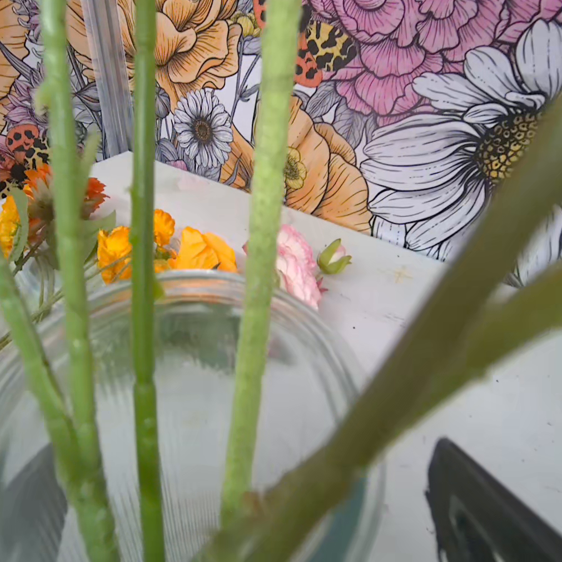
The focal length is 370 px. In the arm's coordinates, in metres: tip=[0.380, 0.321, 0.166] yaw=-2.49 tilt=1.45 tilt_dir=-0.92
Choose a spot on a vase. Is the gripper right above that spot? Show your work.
Vase: pixel (3, 514)
Going straight down, the gripper lands: below the picture
Error right in the picture ≈ -0.046 m
Error up in the picture ≈ -0.017 m, ignoring height (the point only appears above the landing spot because of the viewpoint)
Picture right, in the arm's axes = (cos(yaw), sin(yaw)) = (cos(-2.49), sin(-2.49)) = (-0.795, -0.606)
Picture up, in the arm's axes = (-sin(yaw), cos(yaw)) = (0.606, -0.795)
Move = error right × picture right + error up × picture up = -0.046 × (-0.795, -0.606) + (-0.017) × (0.606, -0.795) = (0.026, 0.041) m
Target = tip + move = (0.380, 0.321) + (0.026, 0.041) = (0.406, 0.362) m
Distance to move = √(0.026² + 0.041²) = 0.049 m
Lined up (within 0.02 m)? 0.049 ≥ 0.02, so no
